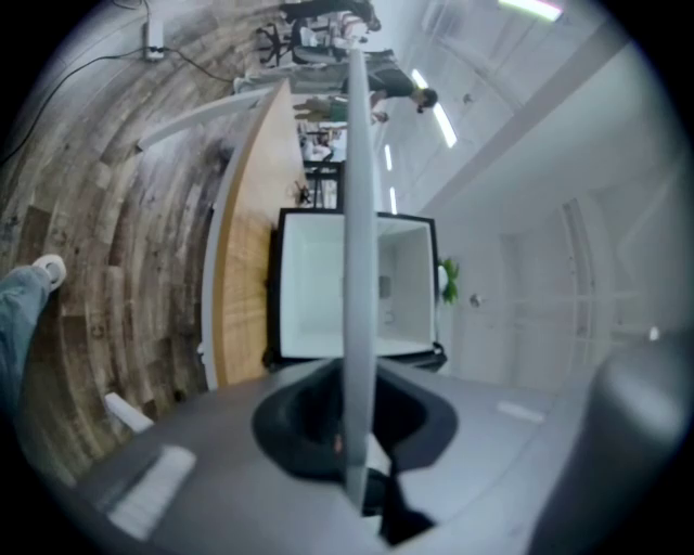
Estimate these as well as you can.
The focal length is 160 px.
The range from the camera to the open fridge @ column 313, row 293 is 598 mm.
In camera coordinates, the shelf @ column 360, row 271 has a depth of 72 mm.
The desk @ column 241, row 271 sits 276 mm from the camera.
In this photo, of pixel column 336, row 281 and pixel column 264, row 143, the one closer to the camera is pixel column 264, row 143.
The distance between the camera and pixel column 229, row 340 comes out to 230 mm.
Depth comparison of pixel column 299, row 204 and pixel column 324, row 285: the farther is pixel column 299, row 204.
